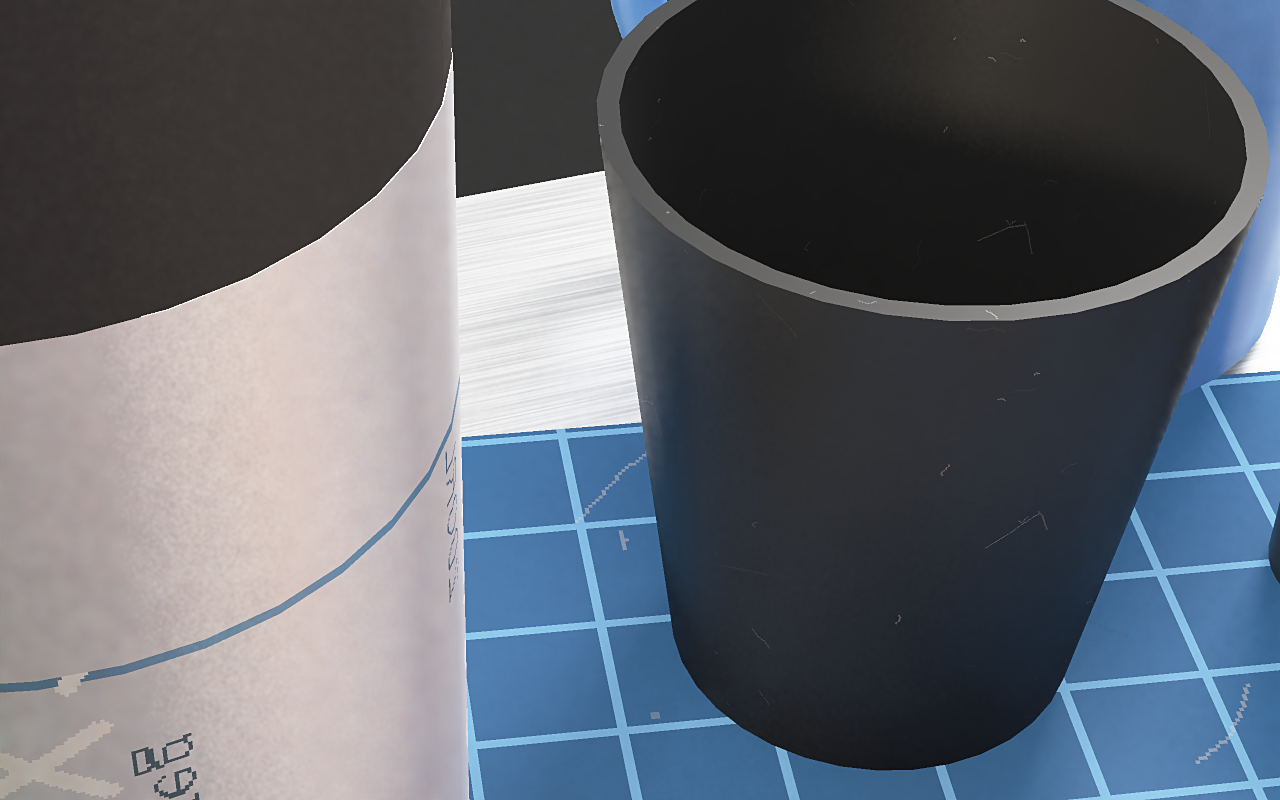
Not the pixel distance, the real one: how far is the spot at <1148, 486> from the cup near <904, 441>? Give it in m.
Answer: 0.117
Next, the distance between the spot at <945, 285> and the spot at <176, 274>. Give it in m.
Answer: 0.212
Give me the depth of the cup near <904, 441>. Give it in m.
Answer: 0.324
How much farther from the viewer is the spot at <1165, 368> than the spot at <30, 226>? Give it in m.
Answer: 0.134
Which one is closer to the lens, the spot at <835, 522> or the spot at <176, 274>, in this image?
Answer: spot at <176, 274>
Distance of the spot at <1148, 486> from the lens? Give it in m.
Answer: 0.429
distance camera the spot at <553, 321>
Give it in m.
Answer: 0.459
